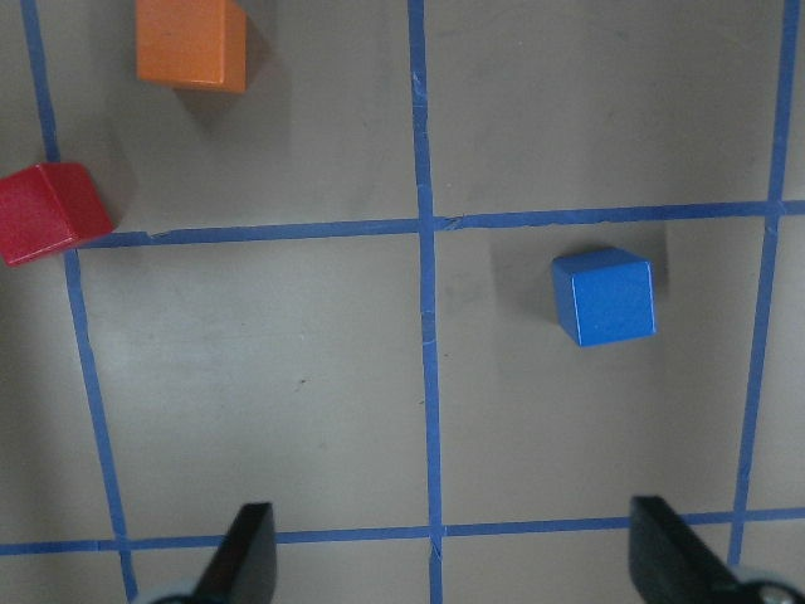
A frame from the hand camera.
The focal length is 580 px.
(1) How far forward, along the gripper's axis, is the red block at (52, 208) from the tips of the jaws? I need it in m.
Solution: Approximately 0.194 m.
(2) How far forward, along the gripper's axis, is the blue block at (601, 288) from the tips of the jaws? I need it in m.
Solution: Approximately 0.203 m.
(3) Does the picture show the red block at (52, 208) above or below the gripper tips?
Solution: The red block at (52, 208) appears above the gripper tips in the picture.
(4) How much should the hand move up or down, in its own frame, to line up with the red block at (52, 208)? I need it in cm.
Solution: The TCP, moving up or down in the gripper frame to center on the red block at (52, 208), needs to go 9.7 cm up.
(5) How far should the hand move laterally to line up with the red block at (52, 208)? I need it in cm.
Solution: Roughly 22.2 cm left for the red block at (52, 208).
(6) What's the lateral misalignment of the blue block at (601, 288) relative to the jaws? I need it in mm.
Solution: 108 mm right.
